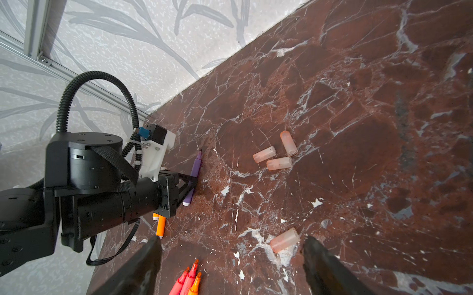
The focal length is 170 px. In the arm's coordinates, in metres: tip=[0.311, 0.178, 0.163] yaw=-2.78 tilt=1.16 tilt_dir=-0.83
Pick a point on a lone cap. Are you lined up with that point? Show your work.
Lone cap: pixel (284, 240)
Spot straight below the gripper: (312, 250)
Gap right in the image ≈ -0.027 m
Gap up in the image ≈ 0.011 m
Image right, in the arm's axes = (cos(yaw), sin(yaw)) = (cos(-2.78), sin(-2.78)) = (-0.935, -0.354)
Image up, in the arm's axes = (-sin(yaw), cos(yaw)) = (0.354, -0.935)
Move = gap right * image right + gap up * image up = -0.027 * (-0.935, -0.354) + 0.011 * (0.354, -0.935) = (0.029, -0.001) m
New position = tip + move = (0.311, 0.178) + (0.029, -0.001) = (0.340, 0.177) m
Distance to move = sqrt(0.029^2 + (-0.001)^2) = 0.029 m
Lined up (within 0.02 m)? 0.029 >= 0.02, so no
